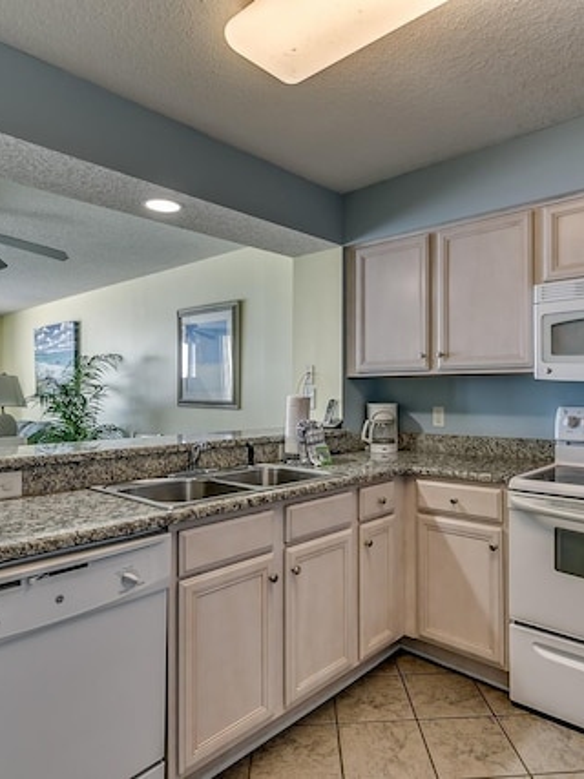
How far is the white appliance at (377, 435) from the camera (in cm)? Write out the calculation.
Endpoints: (379, 402), (379, 460)
Real size ~ 29.9 cm
Apparent size = 460 - 402 = 58 px
Focal length ~ 530 px
Distance = focal length * real size / apparent size = 530 * 29.9 / 58 = 273.2 cm
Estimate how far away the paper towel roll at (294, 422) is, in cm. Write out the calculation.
Endpoints: (298, 394), (294, 458)
Real size ~ 30.4 cm
Apparent size = sqrt((298 - 294)**2 + (458 - 394)**2) = 64 px
Distance = focal length * real size / apparent size = 530 * 30.4 / 64 = 251.8 cm
